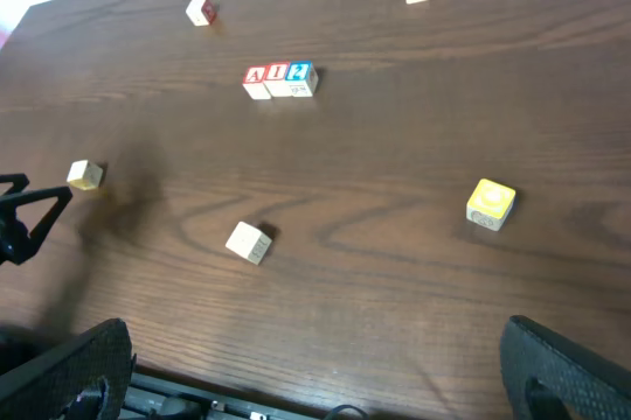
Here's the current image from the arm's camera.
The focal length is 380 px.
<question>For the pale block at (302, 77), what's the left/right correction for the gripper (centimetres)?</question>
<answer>1.2 to the left</answer>
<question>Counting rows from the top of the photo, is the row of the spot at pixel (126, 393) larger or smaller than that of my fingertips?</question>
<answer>larger</answer>
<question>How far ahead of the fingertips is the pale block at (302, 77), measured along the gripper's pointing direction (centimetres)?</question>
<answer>41.0</answer>
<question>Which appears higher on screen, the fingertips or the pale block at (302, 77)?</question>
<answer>the pale block at (302, 77)</answer>
